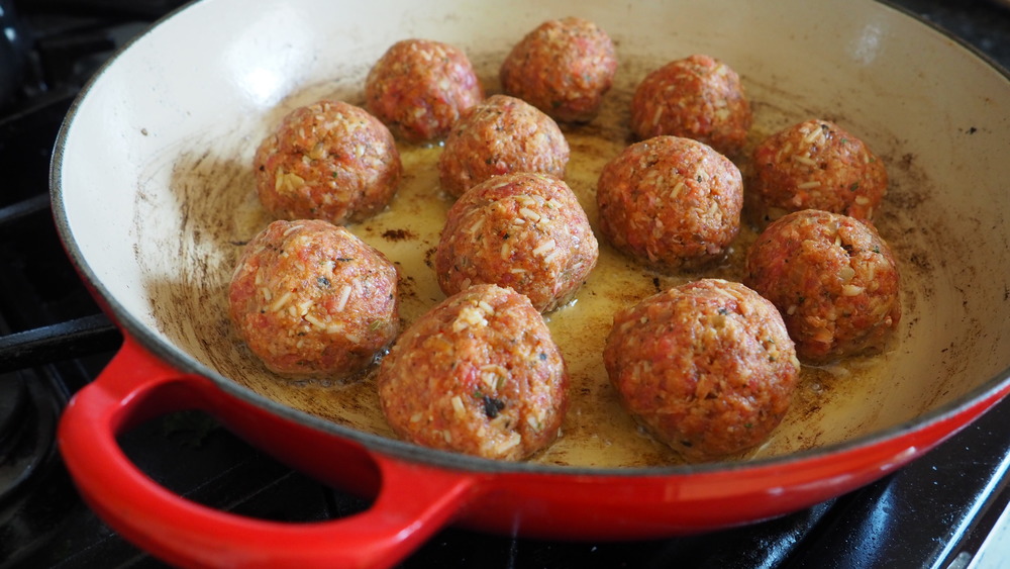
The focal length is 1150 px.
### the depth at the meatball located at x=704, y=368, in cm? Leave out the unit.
28.2

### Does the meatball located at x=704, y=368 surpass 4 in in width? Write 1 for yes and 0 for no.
0

